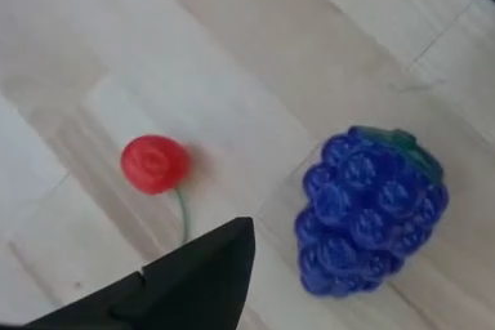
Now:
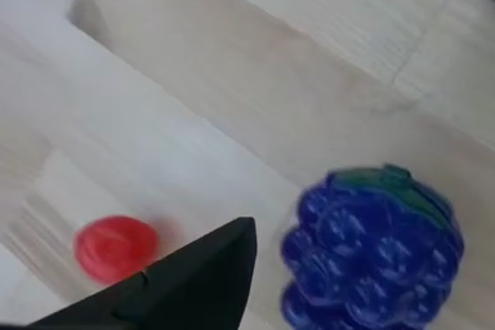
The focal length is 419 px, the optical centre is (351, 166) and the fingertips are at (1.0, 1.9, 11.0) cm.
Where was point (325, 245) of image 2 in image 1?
[342, 180]
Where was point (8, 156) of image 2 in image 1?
[63, 72]
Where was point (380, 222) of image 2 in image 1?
[389, 169]
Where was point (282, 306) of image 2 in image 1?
[296, 226]
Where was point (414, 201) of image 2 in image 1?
[416, 159]
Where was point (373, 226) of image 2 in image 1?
[382, 171]
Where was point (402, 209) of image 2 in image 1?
[407, 163]
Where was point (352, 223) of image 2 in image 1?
[366, 166]
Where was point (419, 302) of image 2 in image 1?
[405, 236]
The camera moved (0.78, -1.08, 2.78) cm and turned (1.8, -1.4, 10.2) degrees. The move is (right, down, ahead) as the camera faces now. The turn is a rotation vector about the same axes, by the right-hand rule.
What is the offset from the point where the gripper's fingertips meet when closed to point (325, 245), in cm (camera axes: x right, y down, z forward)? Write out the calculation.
Same point in image 1: (342, 180)
Lens distortion: small
Corrected for the turn = (342, 180) rotated by (-1.8, 1.4, -10.2) degrees = (356, 194)
Parallax in y = 194 - 245 = -51 px
Pixels from centre = 194 - 166 = 28 px
Depth = (focal length * move down - pixels from centre * move ahead) / parallax = (419 * (-1.08) - 28 * 2.78) / (-51) = (-452.52 - 77.84) / (-51) = -530.36 / (-51) = 10.4 cm
Right of the camera = (x - centre x) * depth / focal length = (325 - 351) * 10.4 / 419 = -0.6 cm
Down from the camera = (y - centre y) * depth / focal length = (245 - 166) * 10.4 / 419 = 2.0 cm
Offset = (right, down, depth) - fingertips = (-0.6, 2.0, 10.4) - (1.0, 1.9, 11.0) = (-1.6, 0.1, -0.6) cm
Is that point where the fingertips would close? yes
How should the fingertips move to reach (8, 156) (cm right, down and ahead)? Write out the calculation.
Same point in image 1: (63, 72)
Lens distortion: small
Corrected for the turn = (63, 72) rotated by (-1.8, 1.4, -10.2) degrees = (68, 137)
Parallax in x = 68 - 8 = 60 px
Pixels from centre = 68 - 351 = -283 px
Depth = (focal length * move right - pixels from centre * move ahead) / parallax = (419 * 0.78 - (-283) * 2.78) / 60 = (326.82 - (-786.74)) / 60 = 1113.56 / 60 = 18.6 cm
Right of the camera ≈ -15.5 cm
Down from the camera ≈ -0.4 cm
Offset = (right, down, depth) - fingertips = (-15.5, -0.4, 18.6) - (1.0, 1.9, 11.0) = (-16.5, -2.3, 7.6) cm
Is that point where the fingertips would close? no
